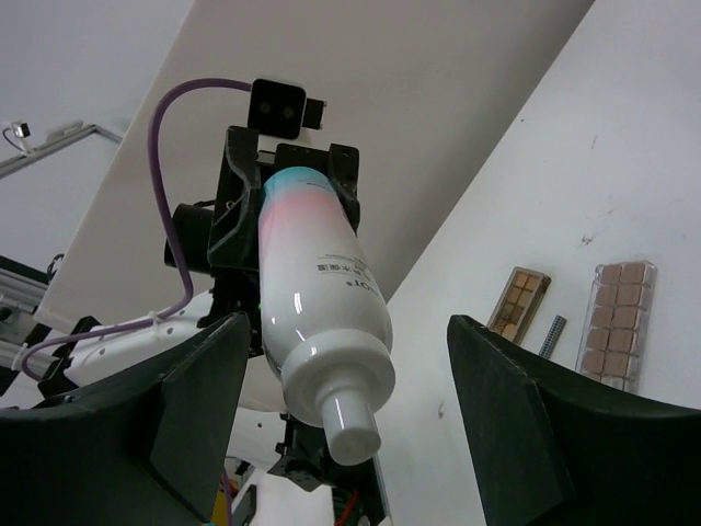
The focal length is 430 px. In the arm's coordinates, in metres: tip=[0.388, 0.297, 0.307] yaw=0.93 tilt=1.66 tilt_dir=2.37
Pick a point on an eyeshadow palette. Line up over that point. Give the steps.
Eyeshadow palette: at (611, 344)
Going straight down, the gripper lands at: (346, 321)
Gap right in the image ~ -0.030 m (as if seen from straight overhead; perspective puts the point's pixel right of the landing spot)
Gap up in the image ~ 0.141 m (as if seen from straight overhead; perspective puts the point's pixel below the landing spot)
Image right, in the arm's axes = (cos(yaw), sin(yaw)) = (cos(0.93), sin(0.93)) = (0.598, 0.802)
Image up, in the arm's axes = (-sin(yaw), cos(yaw)) = (-0.802, 0.598)
Move = gap right * image right + gap up * image up = -0.030 * (0.598, 0.802) + 0.141 * (-0.802, 0.598) = (-0.131, 0.060) m
Target = tip + move = (0.388, 0.297) + (-0.131, 0.060) = (0.257, 0.357) m
Length of the move = sqrt((-0.131)**2 + 0.060**2) = 0.144 m
Lined up to begin with (within 0.02 m)? 0.144 >= 0.02, so no
